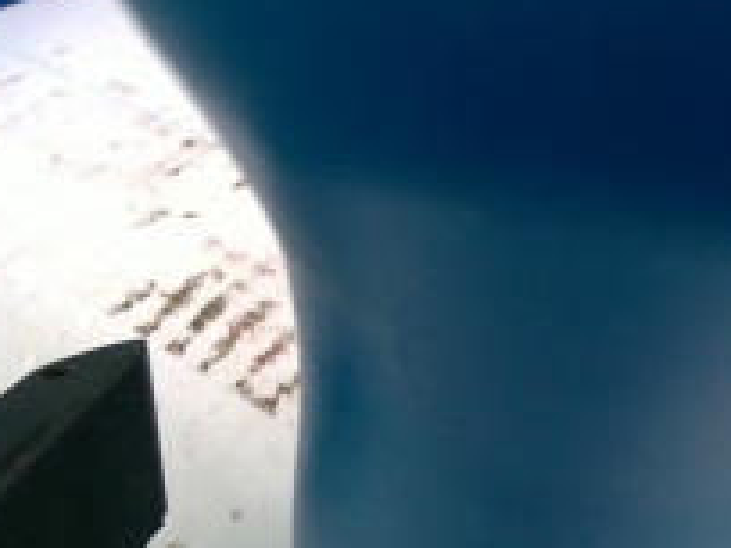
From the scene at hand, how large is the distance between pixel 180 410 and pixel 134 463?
0.323ft

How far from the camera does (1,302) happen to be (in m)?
0.22

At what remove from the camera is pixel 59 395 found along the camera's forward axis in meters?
0.08

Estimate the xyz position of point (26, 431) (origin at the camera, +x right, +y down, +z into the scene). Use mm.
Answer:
(-32, 15, 77)

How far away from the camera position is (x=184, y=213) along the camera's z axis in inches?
9.75

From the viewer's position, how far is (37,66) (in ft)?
1.06

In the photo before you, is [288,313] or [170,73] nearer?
[288,313]

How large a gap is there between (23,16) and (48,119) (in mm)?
92

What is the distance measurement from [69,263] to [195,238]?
35mm

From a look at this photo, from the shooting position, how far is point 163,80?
1.018 feet

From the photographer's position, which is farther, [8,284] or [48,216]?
[48,216]

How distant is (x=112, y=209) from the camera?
0.819 ft

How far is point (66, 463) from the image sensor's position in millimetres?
78

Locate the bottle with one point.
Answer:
(589,435)

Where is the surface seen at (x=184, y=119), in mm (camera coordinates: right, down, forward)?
(-63, -54, 289)

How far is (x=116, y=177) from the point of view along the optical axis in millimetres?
263

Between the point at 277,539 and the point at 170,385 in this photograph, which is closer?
the point at 277,539

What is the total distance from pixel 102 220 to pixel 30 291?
1.32 inches
